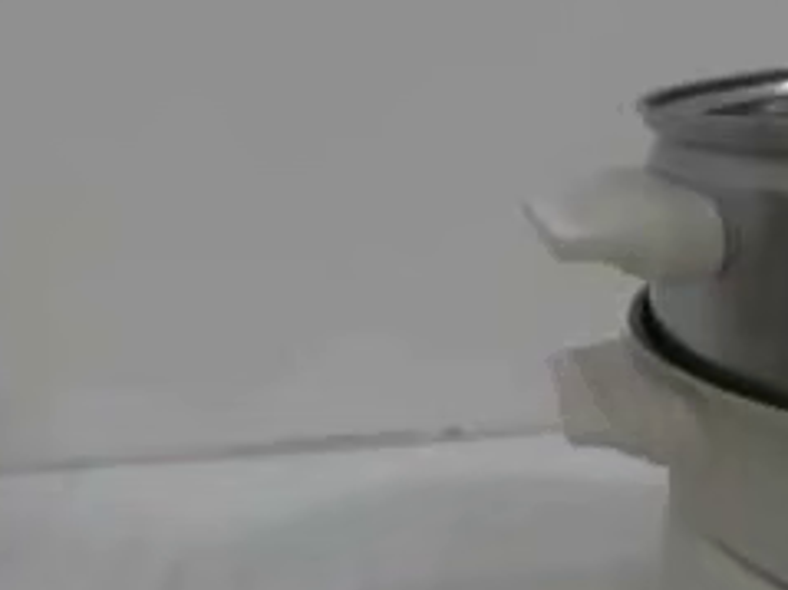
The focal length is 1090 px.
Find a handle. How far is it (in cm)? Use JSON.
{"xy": [624, 219], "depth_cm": 29.9}
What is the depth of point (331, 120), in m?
0.638
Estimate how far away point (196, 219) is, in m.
0.663
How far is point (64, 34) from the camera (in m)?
0.628
